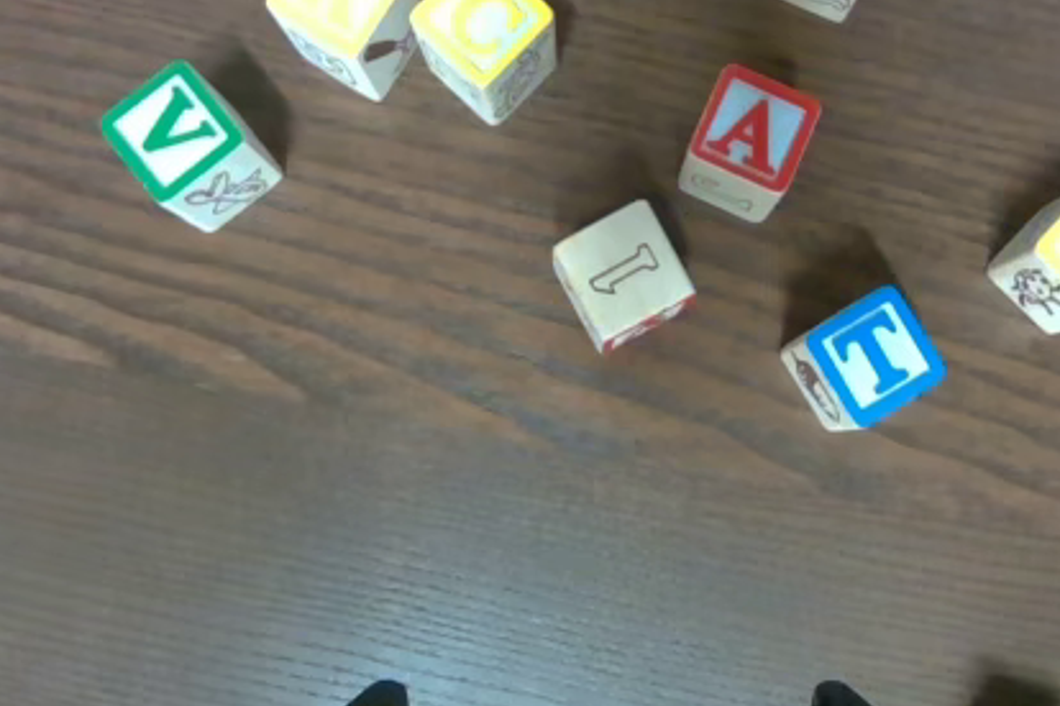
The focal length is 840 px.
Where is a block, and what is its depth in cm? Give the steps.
Location: (180, 139)
Endpoints: (145, 185), (236, 114)
Size in pixels = √((236 - 145)² + (185 - 114)²) = 115 px
Real size ≈ 3.1 cm
Depth = focal length × real size / size in pixels = 840 × 3.1 / 115 = 22.6 cm
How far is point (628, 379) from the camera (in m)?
0.256
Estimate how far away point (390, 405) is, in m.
0.255
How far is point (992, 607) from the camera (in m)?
0.258
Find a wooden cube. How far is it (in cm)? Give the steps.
Location: (620, 269)
Endpoints: (594, 223), (651, 329)
Size in pixels = √((651 - 594)² + (329 - 223)²) = 120 px
Real size ≈ 3.3 cm
Depth = focal length × real size / size in pixels = 840 × 3.3 / 120 = 23.1 cm
